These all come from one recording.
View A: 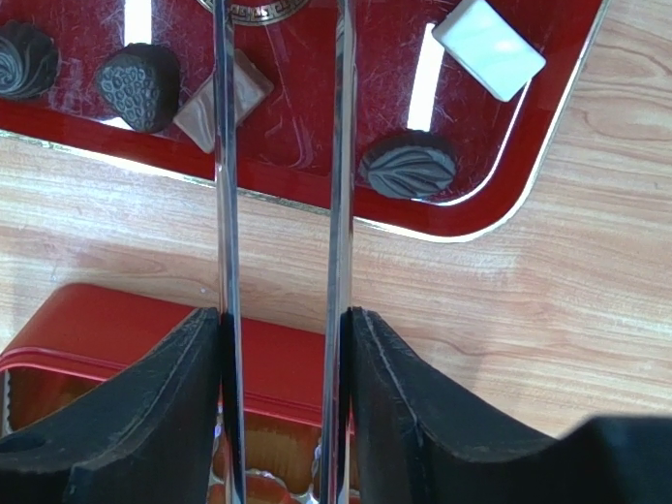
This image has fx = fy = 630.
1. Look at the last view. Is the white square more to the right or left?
right
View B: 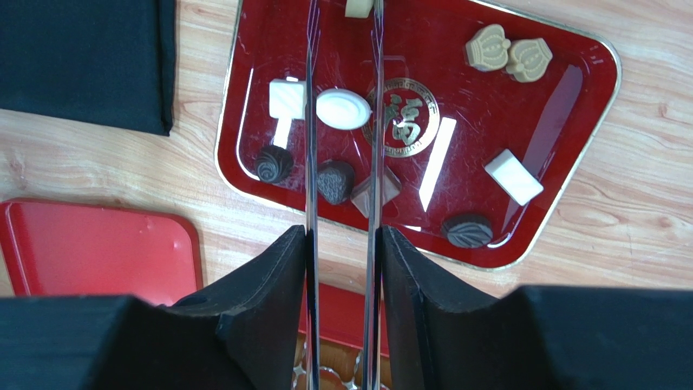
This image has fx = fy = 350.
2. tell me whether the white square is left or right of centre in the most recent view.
right
